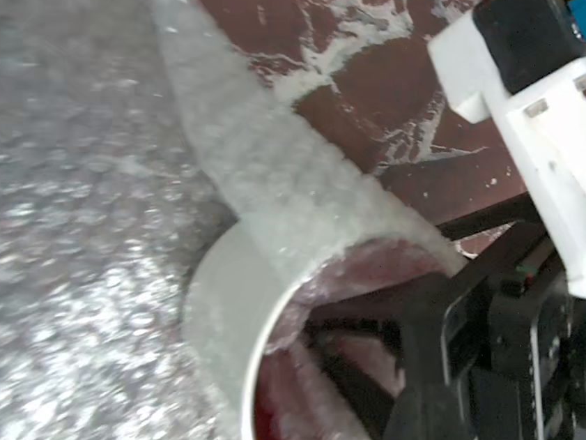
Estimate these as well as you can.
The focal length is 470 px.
How far from the camera would you say the spot at (x=48, y=232) is (cm)? Digits only.
Answer: 20.0
In terms of distance to the camera, which is greater: the spot at (x=364, y=114) or the spot at (x=580, y=187)?
Answer: spot at (x=364, y=114)
Q: distance between the spot at (x=70, y=309) and the spot at (x=364, y=114) (cm)? Digits only.
Answer: 14.4
Depth reading at the spot at (x=144, y=209) (cm)? Digits only.
Answer: 21.0
What's the depth of the spot at (x=70, y=309) in this frame (cm)? Digits only.
Answer: 20.6
Looking at this photo, what's the depth of the spot at (x=155, y=325) (cm)? Digits only.
Answer: 21.7
